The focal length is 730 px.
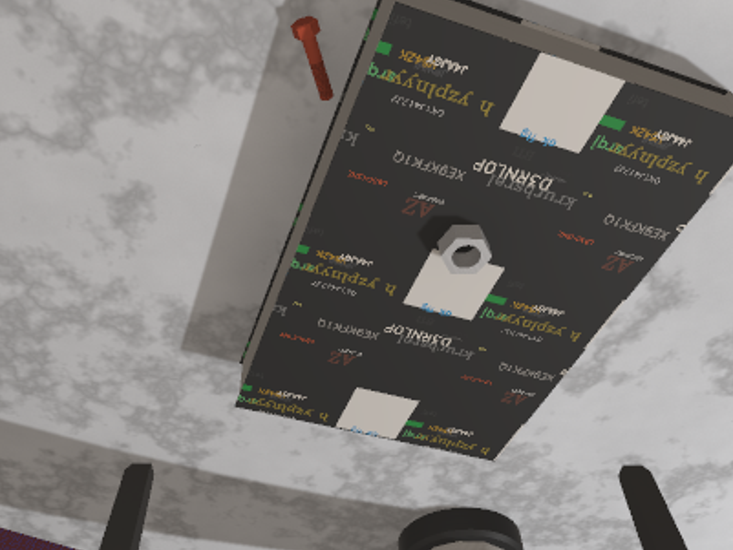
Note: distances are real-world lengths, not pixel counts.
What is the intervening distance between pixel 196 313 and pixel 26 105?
0.136 m

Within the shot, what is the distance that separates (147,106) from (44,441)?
0.254 meters

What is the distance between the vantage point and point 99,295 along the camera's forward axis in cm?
37.5

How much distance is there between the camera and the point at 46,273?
0.364 metres

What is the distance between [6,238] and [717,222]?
1.137 ft

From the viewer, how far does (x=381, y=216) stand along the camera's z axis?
312 millimetres

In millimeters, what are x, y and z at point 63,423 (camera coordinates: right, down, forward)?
(-188, 92, 441)

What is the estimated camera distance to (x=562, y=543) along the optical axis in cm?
55.4

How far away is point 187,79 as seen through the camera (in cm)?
30.1

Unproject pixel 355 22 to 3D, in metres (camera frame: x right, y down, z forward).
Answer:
(-0.005, -0.100, 0.290)

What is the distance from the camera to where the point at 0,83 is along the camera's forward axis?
0.297 m

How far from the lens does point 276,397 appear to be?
0.385 m

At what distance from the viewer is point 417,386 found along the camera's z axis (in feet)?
1.259
